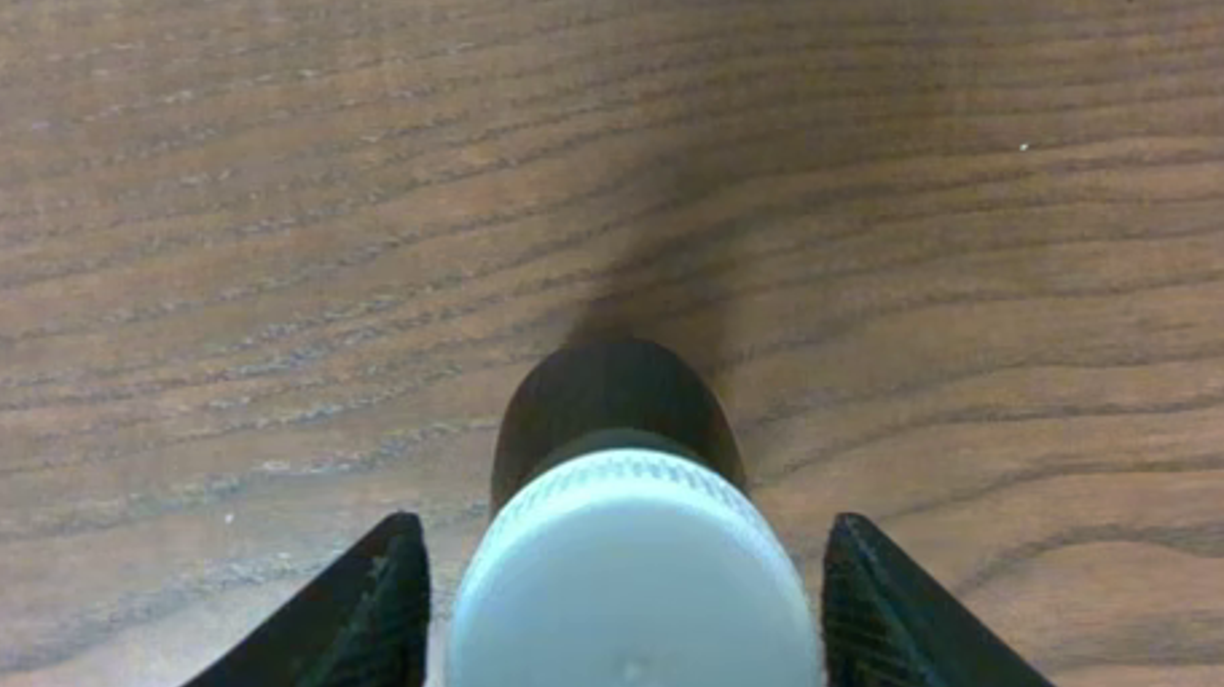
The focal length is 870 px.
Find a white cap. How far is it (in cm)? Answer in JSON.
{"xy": [629, 634], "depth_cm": 6.6}
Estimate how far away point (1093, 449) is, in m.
0.18
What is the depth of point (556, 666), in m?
0.07
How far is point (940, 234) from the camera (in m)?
0.18
